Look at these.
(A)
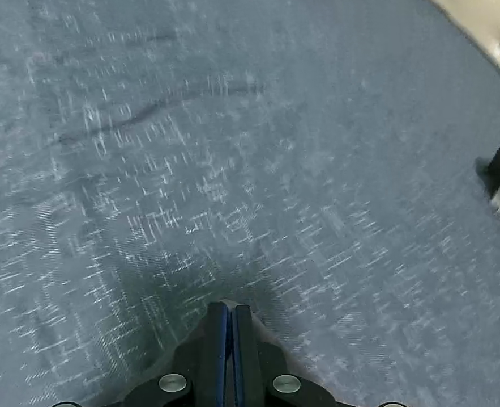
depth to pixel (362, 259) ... 0.230m
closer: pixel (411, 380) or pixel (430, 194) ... pixel (411, 380)
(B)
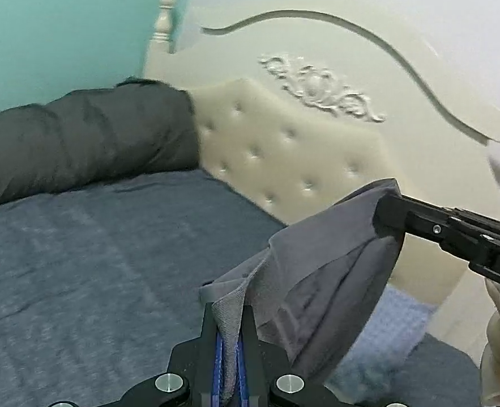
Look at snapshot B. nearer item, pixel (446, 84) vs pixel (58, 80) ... pixel (446, 84)
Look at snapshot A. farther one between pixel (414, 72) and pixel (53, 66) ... pixel (414, 72)
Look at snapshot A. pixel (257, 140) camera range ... 0.254m
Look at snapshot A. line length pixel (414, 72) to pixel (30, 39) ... 0.450m
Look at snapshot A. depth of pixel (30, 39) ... 0.239m
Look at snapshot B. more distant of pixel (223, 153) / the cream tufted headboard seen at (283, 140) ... pixel (223, 153)
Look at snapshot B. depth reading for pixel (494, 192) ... 0.603m
